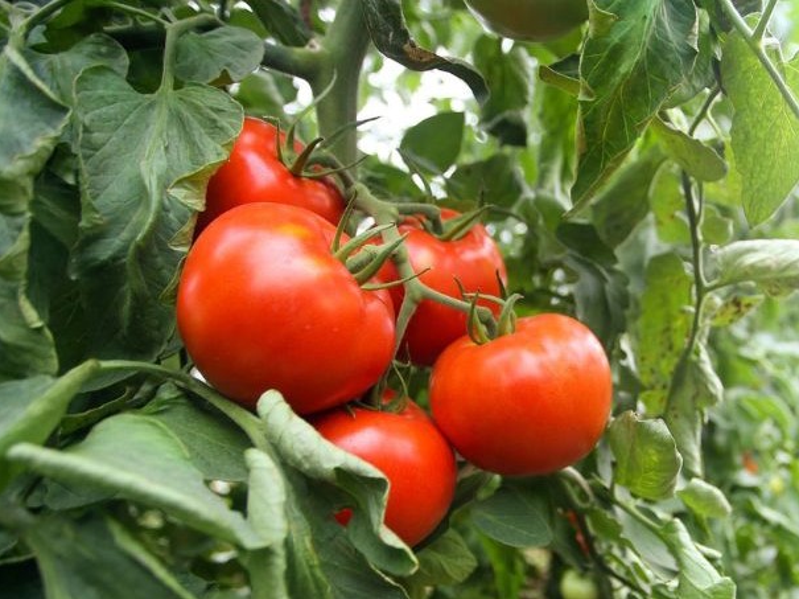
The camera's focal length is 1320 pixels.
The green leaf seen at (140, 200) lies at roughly 18.7 inches from the camera.
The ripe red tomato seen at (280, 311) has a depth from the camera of 18.5 inches.
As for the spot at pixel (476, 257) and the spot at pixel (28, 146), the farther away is the spot at pixel (476, 257).
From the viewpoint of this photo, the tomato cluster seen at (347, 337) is 18.9 inches away.
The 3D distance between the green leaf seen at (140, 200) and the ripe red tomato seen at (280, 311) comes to 2.5 inches.
